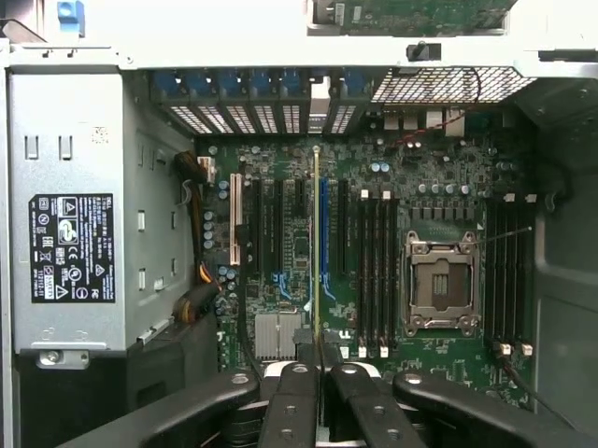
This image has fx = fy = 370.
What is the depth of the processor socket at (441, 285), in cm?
35.7
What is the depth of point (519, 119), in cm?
34.5
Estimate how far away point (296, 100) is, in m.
0.25
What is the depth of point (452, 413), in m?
0.09
